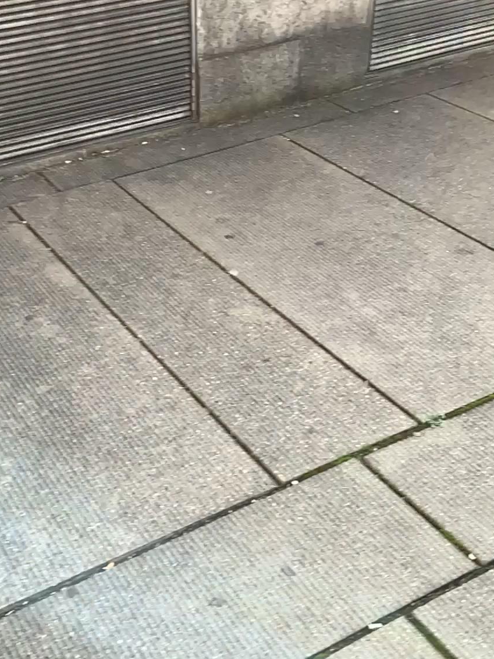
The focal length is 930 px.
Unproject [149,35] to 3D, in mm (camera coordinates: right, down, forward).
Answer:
(-372, -1108, 3549)

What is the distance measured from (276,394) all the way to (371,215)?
1.05 m

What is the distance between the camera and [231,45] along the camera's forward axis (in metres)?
3.75

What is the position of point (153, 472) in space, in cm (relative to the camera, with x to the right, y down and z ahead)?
(-21, 32, 208)

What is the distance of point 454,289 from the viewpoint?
2.74 meters

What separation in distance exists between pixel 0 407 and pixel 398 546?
102cm

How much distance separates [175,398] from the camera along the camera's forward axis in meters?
2.31

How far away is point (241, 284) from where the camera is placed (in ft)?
9.04

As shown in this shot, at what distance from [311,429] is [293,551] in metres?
0.39

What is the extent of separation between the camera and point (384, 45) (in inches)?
168

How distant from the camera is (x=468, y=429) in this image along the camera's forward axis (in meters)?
2.19

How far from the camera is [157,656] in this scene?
65.6 inches

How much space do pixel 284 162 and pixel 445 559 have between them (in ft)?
6.44

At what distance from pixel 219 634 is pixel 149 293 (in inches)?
48.5

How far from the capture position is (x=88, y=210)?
3.16 meters

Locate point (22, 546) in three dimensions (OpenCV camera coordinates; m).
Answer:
(-0.46, 0.45, 1.88)

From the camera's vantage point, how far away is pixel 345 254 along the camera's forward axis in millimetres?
2917
